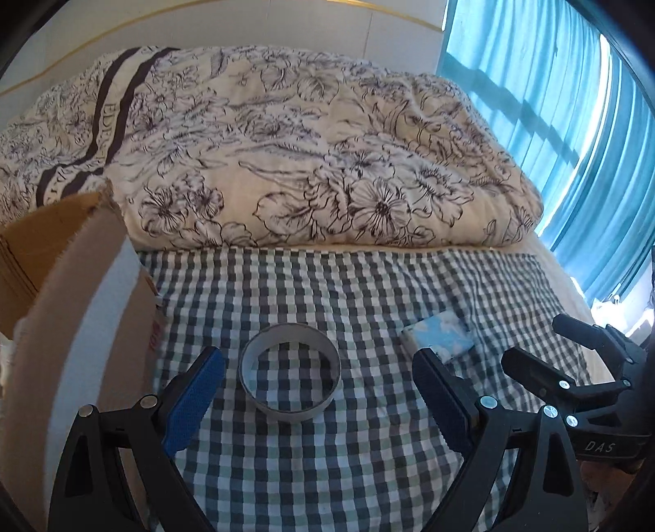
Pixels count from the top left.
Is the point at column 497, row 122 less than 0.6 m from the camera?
No.

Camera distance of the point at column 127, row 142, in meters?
0.351 m.

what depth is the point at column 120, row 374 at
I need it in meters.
0.118 m.

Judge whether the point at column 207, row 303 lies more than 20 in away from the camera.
No.

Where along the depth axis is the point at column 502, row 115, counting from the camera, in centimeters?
86.7 cm.

